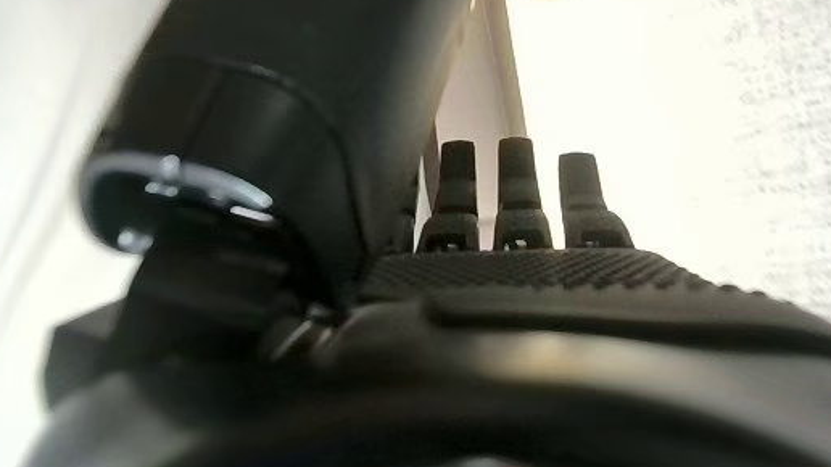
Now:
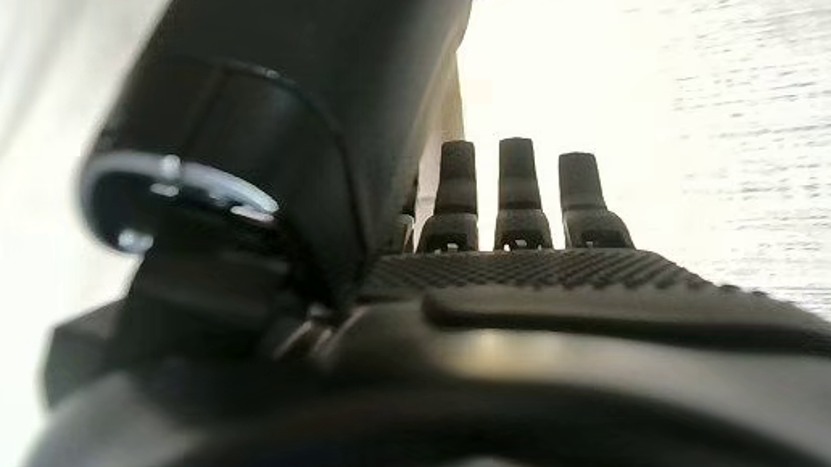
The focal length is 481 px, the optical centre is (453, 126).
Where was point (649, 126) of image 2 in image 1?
[717, 120]
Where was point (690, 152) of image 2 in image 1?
[764, 144]
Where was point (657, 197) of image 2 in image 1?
[732, 196]
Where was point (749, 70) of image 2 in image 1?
[823, 51]
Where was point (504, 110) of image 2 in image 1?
[556, 116]
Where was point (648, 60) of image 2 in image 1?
[710, 50]
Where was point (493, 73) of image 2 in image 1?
[541, 78]
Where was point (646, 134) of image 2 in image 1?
[714, 129]
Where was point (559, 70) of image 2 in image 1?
[613, 69]
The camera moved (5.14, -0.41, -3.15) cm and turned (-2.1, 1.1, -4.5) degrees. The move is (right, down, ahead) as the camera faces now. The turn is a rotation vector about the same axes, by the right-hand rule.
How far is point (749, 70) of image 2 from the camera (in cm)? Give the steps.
Match in image 1: (823, 51)
Lens distortion: small
Without the rotation = (823, 51) rotated by (2.1, -1.1, 4.5) degrees = (816, 63)
Parallax in x = 816 - 749 = 67 px
Pixels from centre = 816 - 453 = 363 px
Depth = (focal length × move right - pixels from centre × move ahead) / parallax = (481 × 5.14 - 363 × (-3.15)) / 67 = (2472.34 - (-1143.45)) / 67 = 3615.79 / 67 = 54.0 cm
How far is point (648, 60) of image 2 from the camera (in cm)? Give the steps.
Match in image 1: (710, 50)
Lens distortion: small
Without the rotation = (710, 50) rotated by (2.1, -1.1, 4.5) degrees = (705, 53)
Parallax in x = 705 - 648 = 57 px
Pixels from centre = 705 - 453 = 252 px
Depth = (focal length × move right - pixels from centre × move ahead) / parallax = (481 × 5.14 - 252 × (-3.15)) / 57 = (2472.34 - (-793.8)) / 57 = 3266.14 / 57 = 57.3 cm
